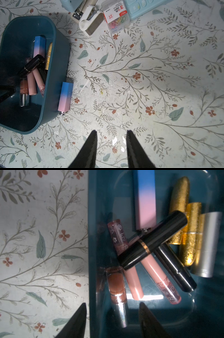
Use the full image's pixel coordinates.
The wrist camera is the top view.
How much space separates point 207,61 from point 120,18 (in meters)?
0.197

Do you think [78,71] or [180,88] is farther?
[78,71]

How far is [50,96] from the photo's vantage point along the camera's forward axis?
205 mm

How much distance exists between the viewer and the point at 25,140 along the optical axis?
0.282 m

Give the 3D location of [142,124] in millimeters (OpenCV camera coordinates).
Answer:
(67, 82, 207)

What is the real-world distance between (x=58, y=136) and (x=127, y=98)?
20.9cm

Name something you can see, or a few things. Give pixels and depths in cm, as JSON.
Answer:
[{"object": "tabletop", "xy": [164, 89], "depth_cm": 20.1}, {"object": "storage box", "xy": [59, 61], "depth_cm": 22.0}]

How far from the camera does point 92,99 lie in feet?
0.785

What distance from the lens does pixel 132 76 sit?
21.9 centimetres

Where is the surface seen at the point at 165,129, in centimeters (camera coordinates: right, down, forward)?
(11.1, 8.8, 19.6)

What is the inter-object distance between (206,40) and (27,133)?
0.411 meters

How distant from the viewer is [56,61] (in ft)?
0.693

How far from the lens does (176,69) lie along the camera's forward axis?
0.647 feet

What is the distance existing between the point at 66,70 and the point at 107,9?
17.3 centimetres

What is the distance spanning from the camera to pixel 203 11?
191mm

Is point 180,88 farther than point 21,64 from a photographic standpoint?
No

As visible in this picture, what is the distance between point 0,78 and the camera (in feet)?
0.758

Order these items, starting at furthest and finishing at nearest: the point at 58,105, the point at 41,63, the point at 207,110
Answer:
1. the point at 41,63
2. the point at 58,105
3. the point at 207,110
